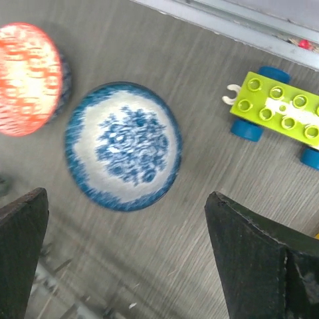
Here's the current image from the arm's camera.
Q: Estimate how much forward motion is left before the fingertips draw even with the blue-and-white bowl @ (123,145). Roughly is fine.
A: 13 centimetres more.
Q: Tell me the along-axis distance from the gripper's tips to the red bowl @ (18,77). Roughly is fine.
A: 22 centimetres.
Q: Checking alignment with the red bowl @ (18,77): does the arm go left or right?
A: Left!
